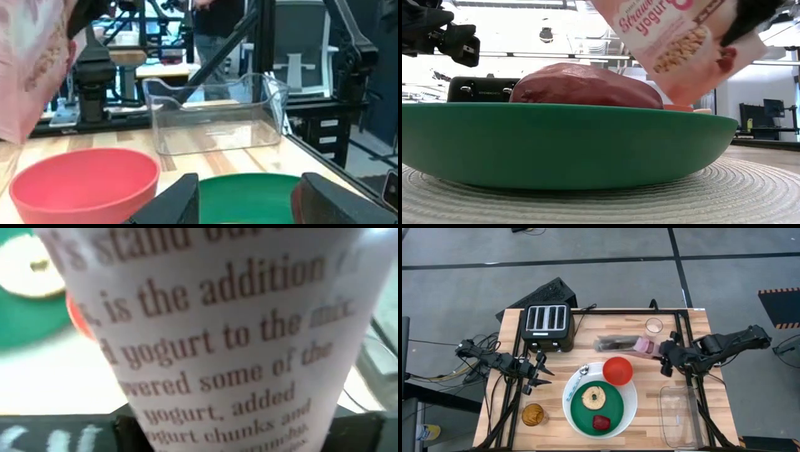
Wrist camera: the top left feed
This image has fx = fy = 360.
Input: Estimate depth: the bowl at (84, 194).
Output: 0.439 metres
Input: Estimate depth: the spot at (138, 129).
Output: 0.774 metres
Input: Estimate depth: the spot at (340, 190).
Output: 0.087 metres
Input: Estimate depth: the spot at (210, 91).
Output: 0.774 metres
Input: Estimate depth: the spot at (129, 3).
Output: 0.521 metres
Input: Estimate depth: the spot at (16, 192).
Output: 0.364 metres
